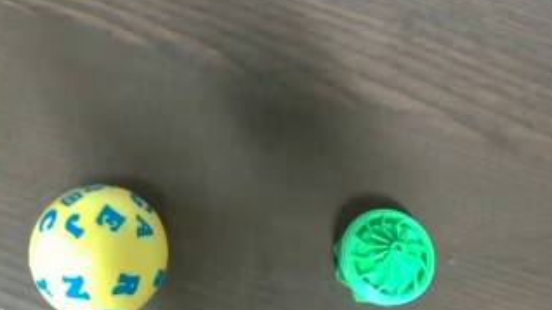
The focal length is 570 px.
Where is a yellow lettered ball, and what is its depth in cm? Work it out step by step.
Position in the image: (98, 238)
Edge pixels: (30, 254), (167, 254)
Apparent size = 167 - 30 = 137 px
Actual size: about 6.2 cm
Distance from the camera = focal length * actual size / apparent size = 570 * 6.2 / 137 = 25.8 cm
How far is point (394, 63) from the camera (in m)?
0.369
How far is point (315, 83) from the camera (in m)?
0.358
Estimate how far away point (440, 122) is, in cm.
35.9
